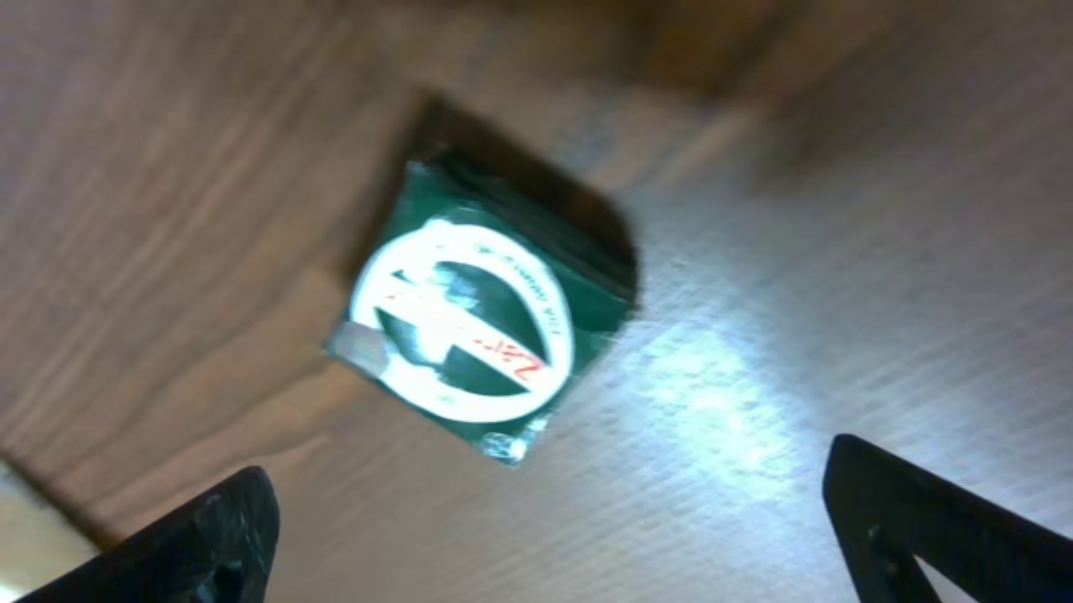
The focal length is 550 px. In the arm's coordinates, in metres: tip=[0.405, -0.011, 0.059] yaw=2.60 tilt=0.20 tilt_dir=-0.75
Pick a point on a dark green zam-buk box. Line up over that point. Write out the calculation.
Dark green zam-buk box: pixel (490, 309)
Going straight down, the gripper lands at: (567, 371)
Offset right in the picture ~ -0.020 m
Offset up in the picture ~ 0.015 m
Picture right, in the arm's axes = (cos(yaw), sin(yaw)) = (cos(2.60), sin(2.60)) = (-0.857, 0.516)
Picture up, in the arm's axes = (-sin(yaw), cos(yaw)) = (-0.516, -0.857)
Move = offset right * picture right + offset up * picture up = -0.020 * (-0.857, 0.516) + 0.015 * (-0.516, -0.857) = (0.009, -0.023) m
Target = tip + move = (0.405, -0.011) + (0.009, -0.023) = (0.414, -0.034) m
Length of the move = sqrt(0.009**2 + (-0.023)**2) = 0.025 m
Lined up before moving (within 0.02 m)? 0.025 >= 0.02, so no
